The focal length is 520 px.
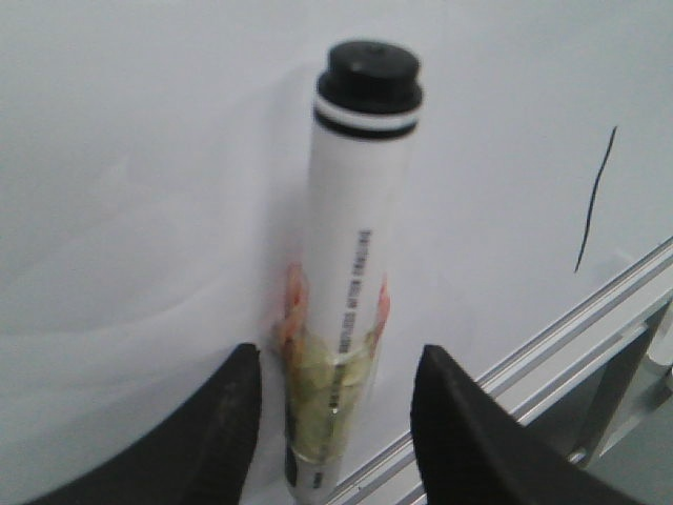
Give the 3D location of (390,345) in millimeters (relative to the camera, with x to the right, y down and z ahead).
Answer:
(18, 38, 173)

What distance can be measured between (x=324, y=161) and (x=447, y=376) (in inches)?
1.79

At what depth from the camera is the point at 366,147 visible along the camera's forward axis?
0.085 meters

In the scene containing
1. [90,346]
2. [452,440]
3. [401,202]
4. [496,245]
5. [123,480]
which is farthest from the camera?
[496,245]

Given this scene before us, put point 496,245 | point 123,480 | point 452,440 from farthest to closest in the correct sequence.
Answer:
point 496,245, point 452,440, point 123,480

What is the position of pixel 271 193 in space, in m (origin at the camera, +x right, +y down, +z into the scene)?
(-0.013, -0.008, 0.104)

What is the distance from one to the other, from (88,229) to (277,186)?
3.5cm

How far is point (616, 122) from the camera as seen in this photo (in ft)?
0.625

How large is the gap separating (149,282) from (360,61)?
6.0 cm

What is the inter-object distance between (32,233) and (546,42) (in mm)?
129

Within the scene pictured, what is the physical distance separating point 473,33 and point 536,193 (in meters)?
0.076

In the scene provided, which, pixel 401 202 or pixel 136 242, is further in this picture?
pixel 401 202

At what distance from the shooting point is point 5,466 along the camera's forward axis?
10.9 cm

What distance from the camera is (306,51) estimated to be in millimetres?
94

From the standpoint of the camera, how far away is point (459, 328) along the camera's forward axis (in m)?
0.198

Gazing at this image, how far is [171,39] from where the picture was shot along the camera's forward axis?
0.269 feet

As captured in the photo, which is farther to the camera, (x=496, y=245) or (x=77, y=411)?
(x=496, y=245)

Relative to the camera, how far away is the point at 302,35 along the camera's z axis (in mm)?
92

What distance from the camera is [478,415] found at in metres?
0.084

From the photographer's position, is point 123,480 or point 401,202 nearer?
point 123,480

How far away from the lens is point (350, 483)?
8.37 inches

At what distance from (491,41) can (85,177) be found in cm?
9.6

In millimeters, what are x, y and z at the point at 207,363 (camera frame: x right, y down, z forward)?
(-31, 32, 125)
